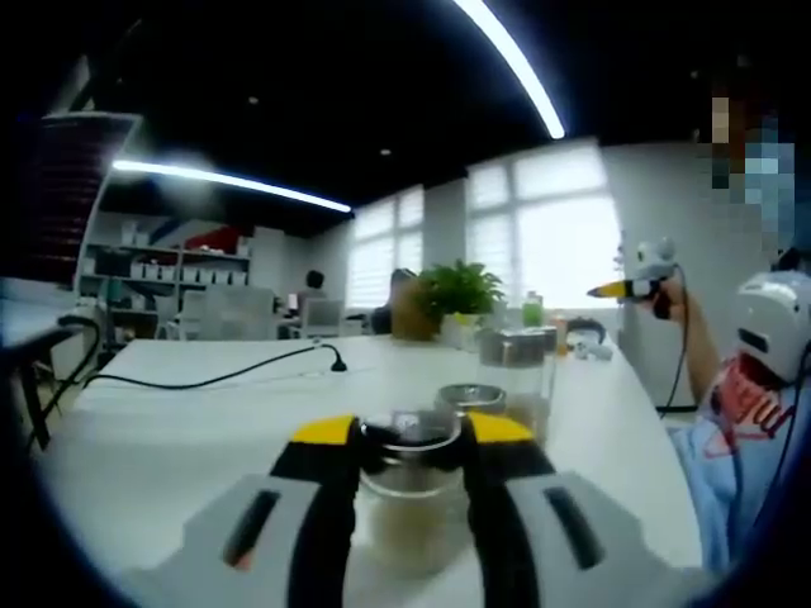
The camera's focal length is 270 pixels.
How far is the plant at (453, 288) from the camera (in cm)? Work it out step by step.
Physical span ≈ 34.1 cm
Edge pixels: (420, 294), (500, 282)
Span in pixels = sqrt((500 - 420)^2 + (294 - 282)^2) = 81 px
Distance = focal length * physical span / span in pixels = 270 * 34.1 / 81 = 113.7 cm
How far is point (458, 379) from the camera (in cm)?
51.3
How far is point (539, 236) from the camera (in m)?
2.396
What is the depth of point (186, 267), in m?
3.304
